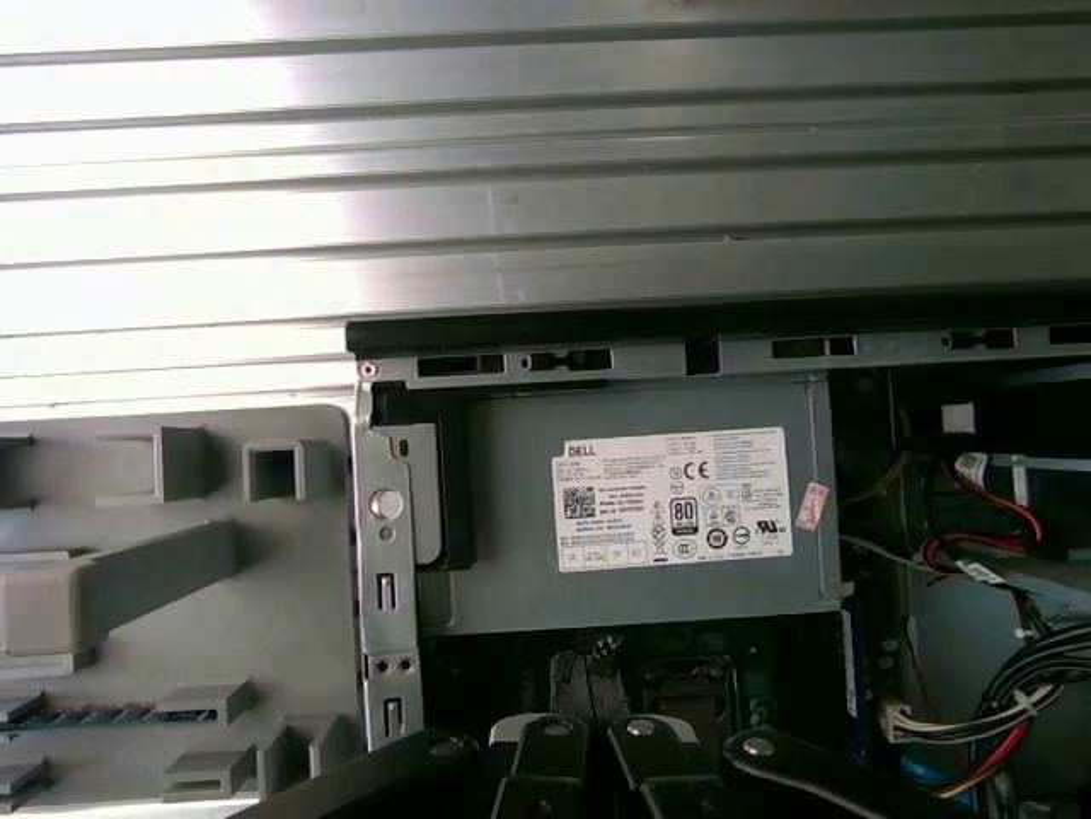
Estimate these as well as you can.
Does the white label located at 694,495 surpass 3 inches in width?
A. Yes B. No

B. No

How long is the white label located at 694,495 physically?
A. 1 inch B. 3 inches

B. 3 inches

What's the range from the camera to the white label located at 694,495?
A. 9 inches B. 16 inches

A. 9 inches

